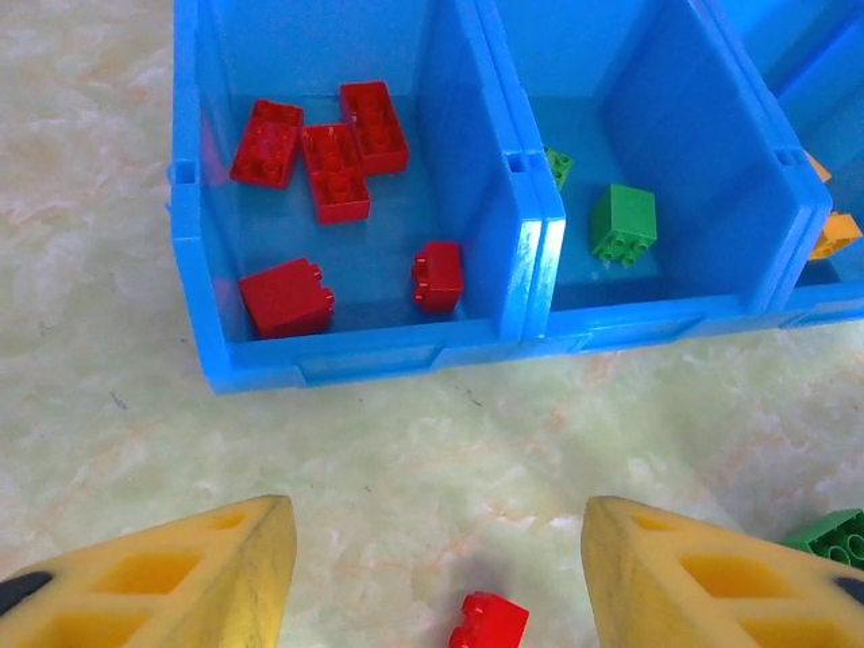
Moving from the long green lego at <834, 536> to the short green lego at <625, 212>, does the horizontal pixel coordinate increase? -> No
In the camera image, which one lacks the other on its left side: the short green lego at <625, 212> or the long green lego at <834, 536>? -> The short green lego
